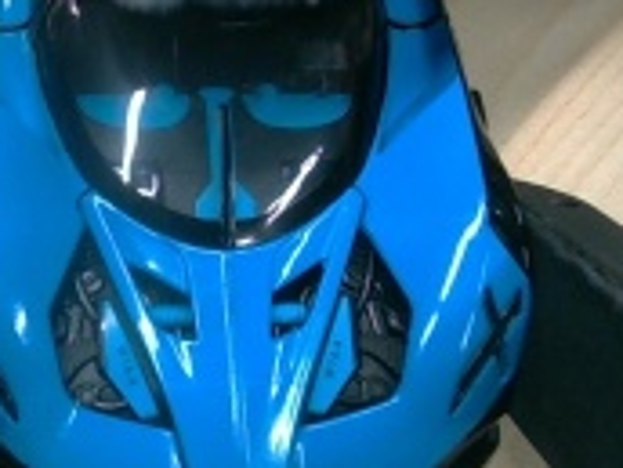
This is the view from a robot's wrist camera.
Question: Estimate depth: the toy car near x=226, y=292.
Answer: I'd estimate 7.7 centimeters.

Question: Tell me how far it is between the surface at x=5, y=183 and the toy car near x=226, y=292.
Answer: I get 2.5 centimeters.

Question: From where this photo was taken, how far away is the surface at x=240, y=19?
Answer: It's about 8.7 centimeters away.

